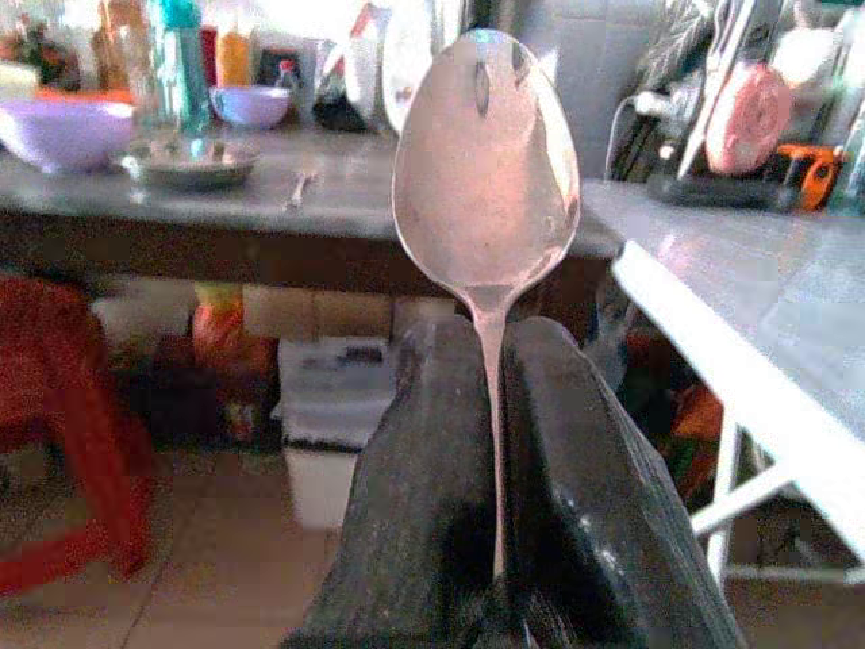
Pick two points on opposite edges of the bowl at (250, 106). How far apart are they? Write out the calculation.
True span ~ 12.6 cm
Edges: (214, 106), (288, 106)
Span in pixels = 288 - 214 = 74 px
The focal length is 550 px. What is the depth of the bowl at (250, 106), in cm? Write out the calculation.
Depth = focal length * true span / span in pixels = 550 * 12.6 / 74 = 93.6 cm
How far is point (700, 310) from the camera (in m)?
0.414
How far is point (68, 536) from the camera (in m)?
0.868
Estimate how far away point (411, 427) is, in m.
0.066
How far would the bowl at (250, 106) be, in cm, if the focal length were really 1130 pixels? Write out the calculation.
Depth = focal length * true span / span in pixels = 1130 * 12.6 / 74 = 192.4 cm
